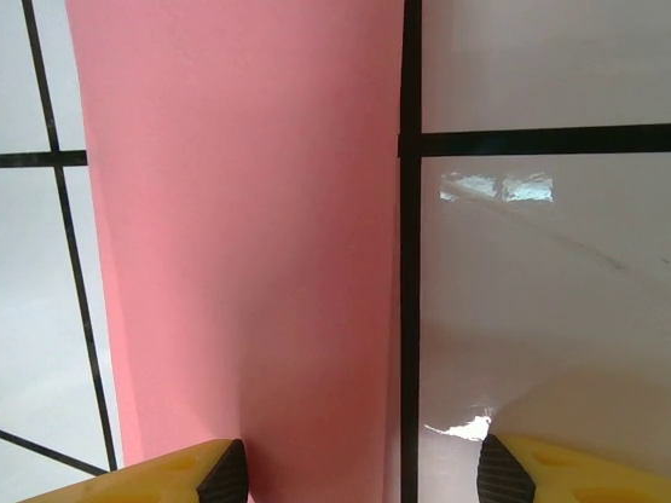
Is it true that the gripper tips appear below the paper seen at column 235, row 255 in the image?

Yes.

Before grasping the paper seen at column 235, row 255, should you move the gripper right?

No.

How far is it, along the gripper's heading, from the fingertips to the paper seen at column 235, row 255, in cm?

2.7 centimetres in the pointing direction.

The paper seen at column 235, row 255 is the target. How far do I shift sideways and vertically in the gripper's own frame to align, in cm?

Go 2.8 centimetres left and 3.2 centimetres up.

